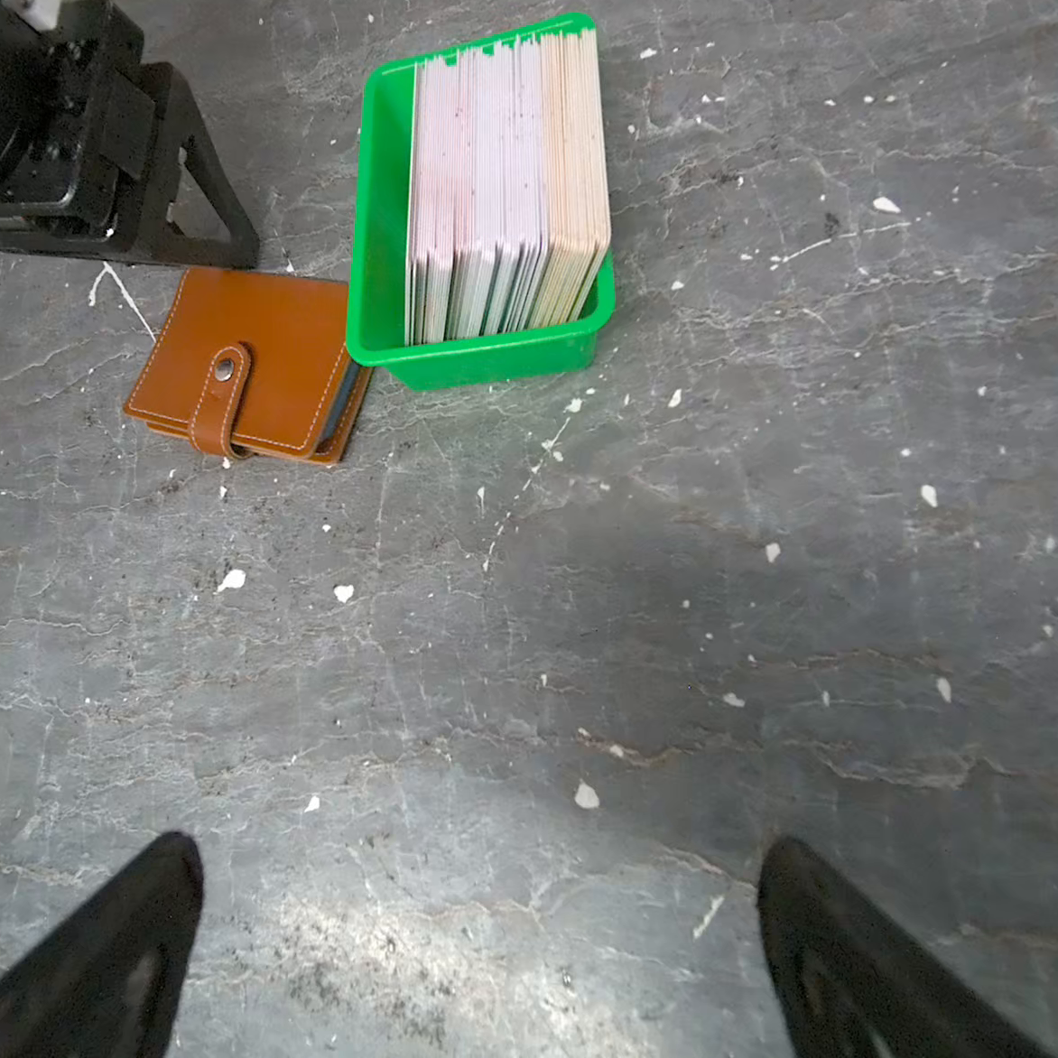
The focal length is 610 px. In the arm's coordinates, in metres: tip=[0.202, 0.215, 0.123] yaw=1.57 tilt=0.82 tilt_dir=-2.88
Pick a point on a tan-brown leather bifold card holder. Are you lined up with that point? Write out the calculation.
Tan-brown leather bifold card holder: pixel (251, 383)
Where the gripper would land if lowered vertically: (567, 794)
Error right in the picture: about -0.122 m
Error up in the picture: about 0.150 m
Picture right, in the arm's axes = (cos(yaw), sin(yaw)) = (cos(1.57), sin(1.57)) = (0.001, 1.000)
Picture up, in the arm's axes = (-sin(yaw), cos(yaw)) = (-1.000, 0.001)
Move = error right * picture right + error up * picture up = -0.122 * (0.001, 1.000) + 0.150 * (-1.000, 0.001) = (-0.150, -0.122) m
Goal = tip + move = (0.202, 0.215) + (-0.150, -0.122) = (0.052, 0.093) m
Length of the move = sqrt((-0.150)^2 + (-0.122)^2) = 0.193 m
Lined up (within 0.02 m)? 0.193 >= 0.02, so no
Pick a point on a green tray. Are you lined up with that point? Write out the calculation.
Green tray: pixel (558, 348)
Where the gripper would land if lowered vertically: (567, 794)
Error right in the picture: about 0.007 m
Error up in the picture: about 0.140 m
Picture right, in the arm's axes = (cos(yaw), sin(yaw)) = (cos(1.57), sin(1.57)) = (0.001, 1.000)
Picture up, in the arm's axes = (-sin(yaw), cos(yaw)) = (-1.000, 0.001)
Move = error right * picture right + error up * picture up = 0.007 * (0.001, 1.000) + 0.140 * (-1.000, 0.001) = (-0.140, 0.007) m
Goal = tip + move = (0.202, 0.215) + (-0.140, 0.007) = (0.062, 0.222) m
Length of the move = sqrt((-0.140)^2 + 0.007^2) = 0.140 m
Lined up (within 0.02 m)? 0.140 >= 0.02, so no
